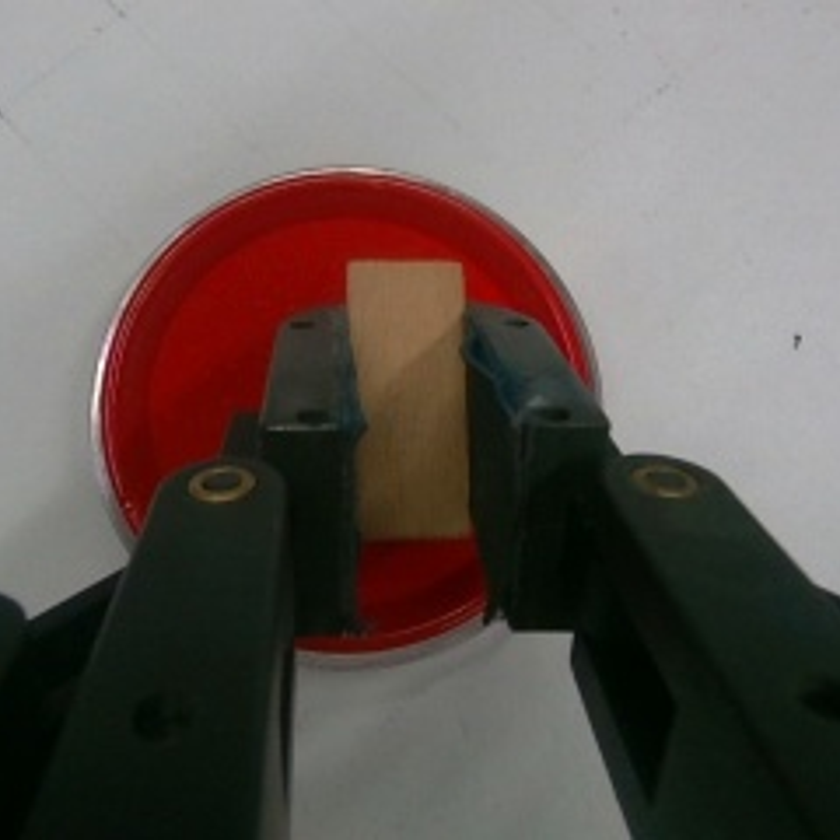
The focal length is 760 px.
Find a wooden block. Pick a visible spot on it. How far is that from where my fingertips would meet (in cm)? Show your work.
Where the fingertips would meet: pixel (398, 387), depth ≈ 10.8 cm
Wooden block: pixel (407, 295), depth ≈ 10.2 cm
Forward = object depth - fingertip depth = 10.2 - 10.8 = -0.6 cm
Right of the fingertips ≈ 0.1 cm
Down from the fingertips ≈ -1.2 cm
Straight-line distance = sqrt(forward^2 + right^2 + down^2) = sqrt((-0.6)^2 + 0.1^2 + (-1.2)^2) = 1.3 cm
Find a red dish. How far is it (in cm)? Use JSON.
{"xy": [257, 257], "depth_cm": 12.4}
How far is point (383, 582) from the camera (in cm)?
11.4
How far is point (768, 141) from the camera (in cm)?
14.2
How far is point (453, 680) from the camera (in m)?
0.125
